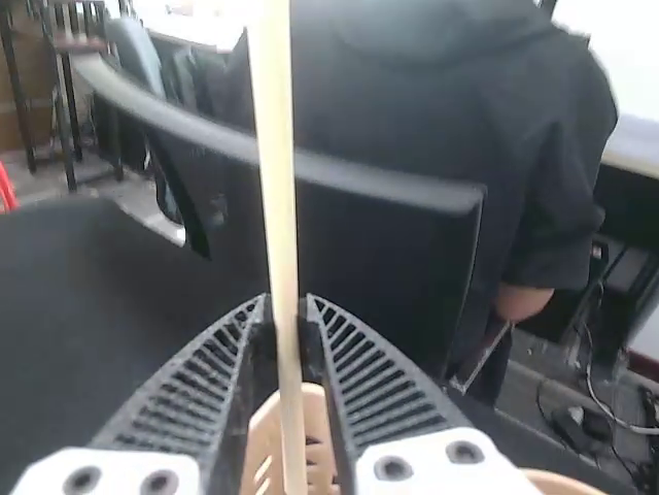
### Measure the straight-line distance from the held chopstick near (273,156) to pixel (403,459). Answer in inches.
2.7 inches

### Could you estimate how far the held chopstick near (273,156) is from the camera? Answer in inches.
4.2 inches

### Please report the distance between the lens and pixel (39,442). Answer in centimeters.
30.1 centimeters

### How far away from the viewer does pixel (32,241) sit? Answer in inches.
18.3 inches

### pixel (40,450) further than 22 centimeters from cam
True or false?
True

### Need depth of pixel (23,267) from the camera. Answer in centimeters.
43.1 centimeters

